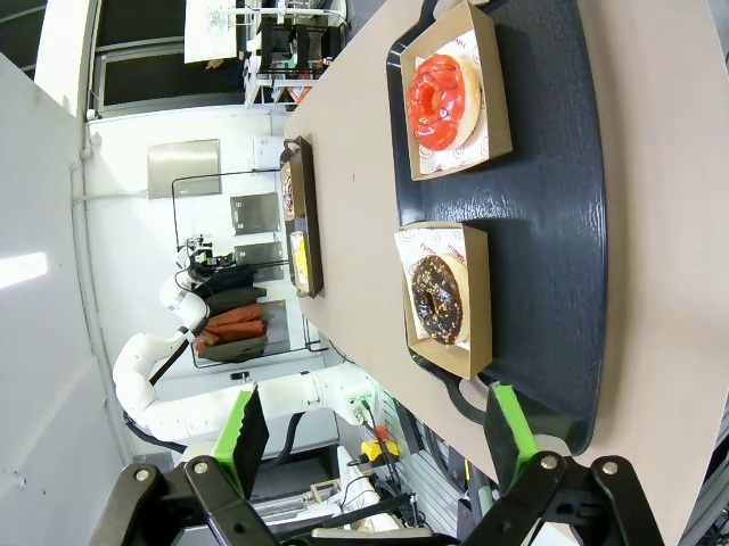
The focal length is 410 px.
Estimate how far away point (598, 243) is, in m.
0.253
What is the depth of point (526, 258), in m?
0.326
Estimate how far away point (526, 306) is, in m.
0.331
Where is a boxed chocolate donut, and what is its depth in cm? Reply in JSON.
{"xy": [444, 255], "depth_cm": 39.7}
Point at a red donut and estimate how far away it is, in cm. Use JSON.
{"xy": [444, 93], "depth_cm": 33.1}
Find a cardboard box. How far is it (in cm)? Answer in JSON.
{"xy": [461, 19], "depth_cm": 29.5}
